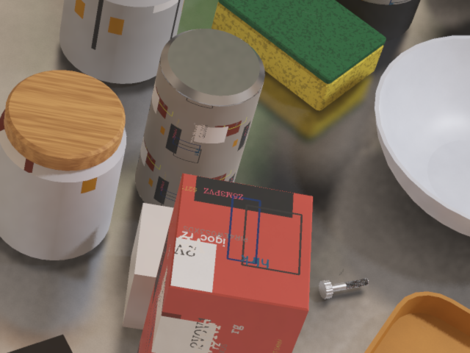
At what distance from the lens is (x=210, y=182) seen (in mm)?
720

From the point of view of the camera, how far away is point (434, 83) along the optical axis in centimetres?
103.0

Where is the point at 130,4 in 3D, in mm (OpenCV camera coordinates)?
(-71, -116, 945)

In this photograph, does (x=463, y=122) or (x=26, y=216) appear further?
(x=463, y=122)

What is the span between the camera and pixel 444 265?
0.96 metres

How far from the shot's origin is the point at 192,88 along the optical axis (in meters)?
0.85

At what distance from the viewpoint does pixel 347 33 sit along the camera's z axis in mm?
1038

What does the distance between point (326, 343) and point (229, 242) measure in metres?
0.22

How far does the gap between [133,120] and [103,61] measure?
46 millimetres

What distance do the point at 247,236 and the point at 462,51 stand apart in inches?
15.14

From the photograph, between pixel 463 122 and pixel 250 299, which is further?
pixel 463 122

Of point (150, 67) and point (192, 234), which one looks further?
point (150, 67)

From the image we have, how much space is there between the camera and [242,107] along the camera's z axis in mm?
860

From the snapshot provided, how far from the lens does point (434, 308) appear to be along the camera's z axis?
0.92 metres

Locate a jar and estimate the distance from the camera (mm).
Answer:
(59, 164), 824 mm

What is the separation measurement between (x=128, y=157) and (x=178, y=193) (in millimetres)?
248

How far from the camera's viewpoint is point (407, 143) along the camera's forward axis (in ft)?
3.31

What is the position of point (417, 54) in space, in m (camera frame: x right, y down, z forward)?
(0.132, -0.088, 1.010)
